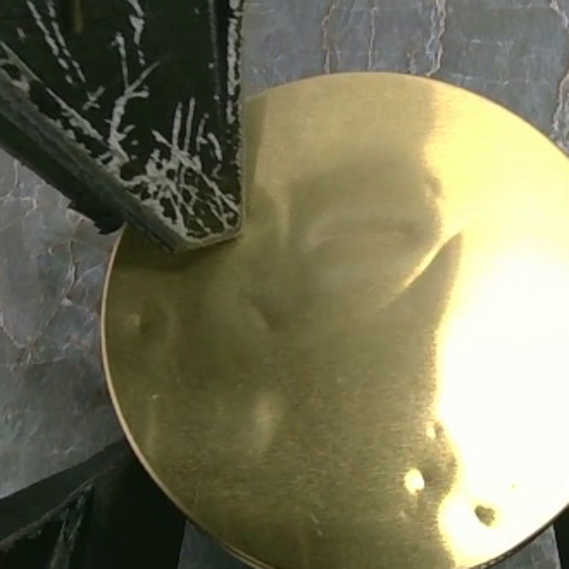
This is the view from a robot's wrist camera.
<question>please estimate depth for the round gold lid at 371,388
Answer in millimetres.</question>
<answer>roughly 98 millimetres</answer>
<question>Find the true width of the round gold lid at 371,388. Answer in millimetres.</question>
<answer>roughly 80 millimetres</answer>
